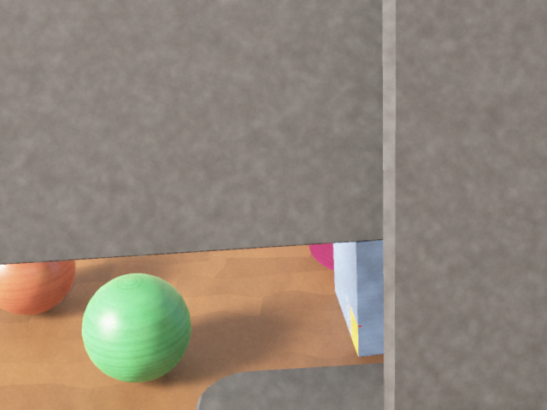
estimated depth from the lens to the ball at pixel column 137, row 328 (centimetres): 38
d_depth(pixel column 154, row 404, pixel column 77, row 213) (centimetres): 13
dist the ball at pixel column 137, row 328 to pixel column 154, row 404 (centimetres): 4
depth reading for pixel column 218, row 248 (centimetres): 27
